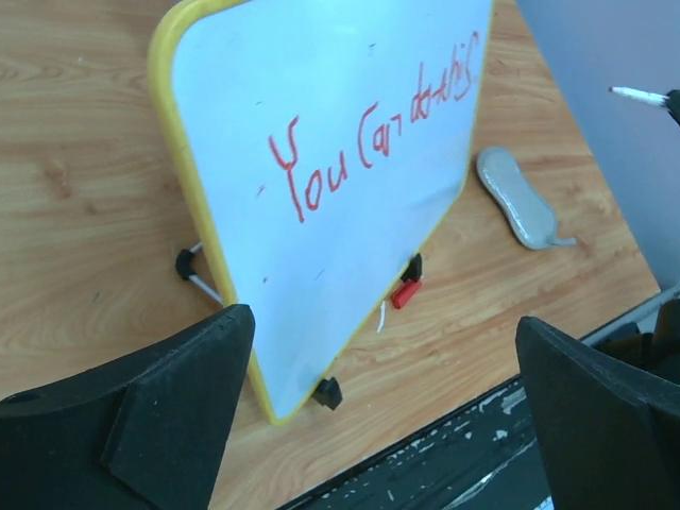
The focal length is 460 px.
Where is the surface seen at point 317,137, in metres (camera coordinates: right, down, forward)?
(-0.011, -0.061, 0.241)

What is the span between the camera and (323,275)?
302 millimetres

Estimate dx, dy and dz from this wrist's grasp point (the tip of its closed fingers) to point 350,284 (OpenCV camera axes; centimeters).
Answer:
(-0.6, 0.2, 19.6)

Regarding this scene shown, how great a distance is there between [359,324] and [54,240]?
0.777 ft

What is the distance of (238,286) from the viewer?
0.230 metres

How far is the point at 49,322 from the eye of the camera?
0.327 meters

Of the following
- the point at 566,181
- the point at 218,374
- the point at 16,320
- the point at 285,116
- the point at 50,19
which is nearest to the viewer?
the point at 218,374

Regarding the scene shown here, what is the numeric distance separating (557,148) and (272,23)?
2.160 ft

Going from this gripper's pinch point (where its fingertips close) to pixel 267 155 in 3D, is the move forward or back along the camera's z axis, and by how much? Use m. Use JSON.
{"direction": "forward", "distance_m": 0.065}

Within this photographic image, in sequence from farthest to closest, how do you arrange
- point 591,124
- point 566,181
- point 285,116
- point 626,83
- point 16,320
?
point 591,124
point 626,83
point 566,181
point 16,320
point 285,116

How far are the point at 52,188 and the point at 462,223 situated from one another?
408mm

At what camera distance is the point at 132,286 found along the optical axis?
1.174ft

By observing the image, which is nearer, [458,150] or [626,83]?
[458,150]

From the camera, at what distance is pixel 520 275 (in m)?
0.562

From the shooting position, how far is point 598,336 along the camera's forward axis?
591mm

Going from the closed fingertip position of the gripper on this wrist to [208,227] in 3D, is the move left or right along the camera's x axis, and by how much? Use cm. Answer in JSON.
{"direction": "left", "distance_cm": 6.8}

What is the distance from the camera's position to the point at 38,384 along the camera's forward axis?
312mm

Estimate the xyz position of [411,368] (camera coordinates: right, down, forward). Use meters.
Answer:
(0.070, 0.110, 0.440)

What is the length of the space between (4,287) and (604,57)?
0.929 meters

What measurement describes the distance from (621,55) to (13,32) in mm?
866

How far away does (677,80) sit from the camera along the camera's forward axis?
0.704 meters

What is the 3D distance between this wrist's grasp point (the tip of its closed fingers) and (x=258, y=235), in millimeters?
101

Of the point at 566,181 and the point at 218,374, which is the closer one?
the point at 218,374

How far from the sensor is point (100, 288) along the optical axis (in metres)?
0.348

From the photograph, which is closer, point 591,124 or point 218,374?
point 218,374

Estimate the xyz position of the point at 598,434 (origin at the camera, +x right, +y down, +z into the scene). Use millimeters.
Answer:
(51, 35, 85)

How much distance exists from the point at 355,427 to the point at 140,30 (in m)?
0.412
